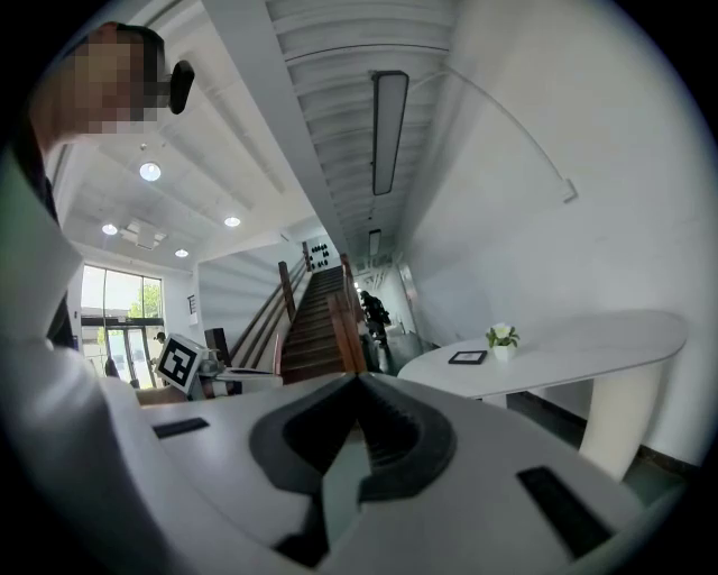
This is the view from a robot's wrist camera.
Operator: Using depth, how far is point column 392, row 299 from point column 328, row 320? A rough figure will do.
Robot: 2.3 m
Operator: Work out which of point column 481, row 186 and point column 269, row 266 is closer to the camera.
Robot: Point column 481, row 186
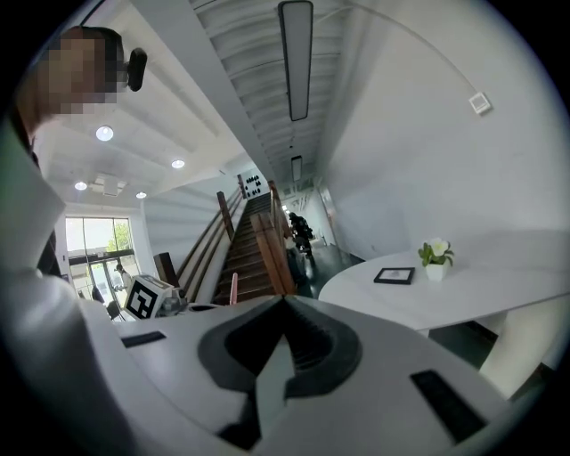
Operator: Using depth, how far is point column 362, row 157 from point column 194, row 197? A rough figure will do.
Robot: 3.0 m
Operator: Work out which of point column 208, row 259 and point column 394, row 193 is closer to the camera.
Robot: Point column 394, row 193
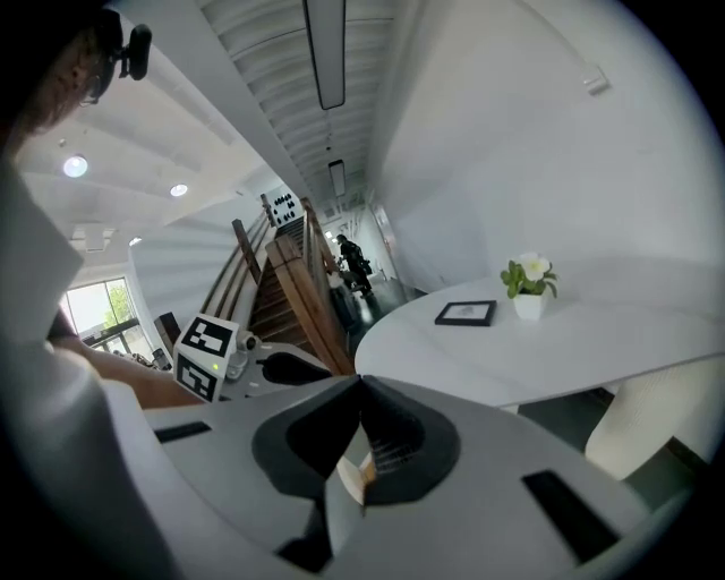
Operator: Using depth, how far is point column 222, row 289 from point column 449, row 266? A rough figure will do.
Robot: 2.9 m
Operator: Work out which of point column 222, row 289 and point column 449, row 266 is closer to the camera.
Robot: Point column 449, row 266
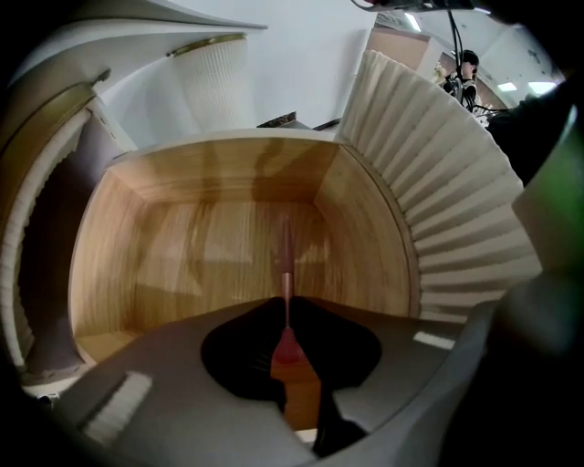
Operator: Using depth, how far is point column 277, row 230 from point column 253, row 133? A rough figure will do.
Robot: 0.1 m
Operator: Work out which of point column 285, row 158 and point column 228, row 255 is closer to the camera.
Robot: Point column 285, row 158
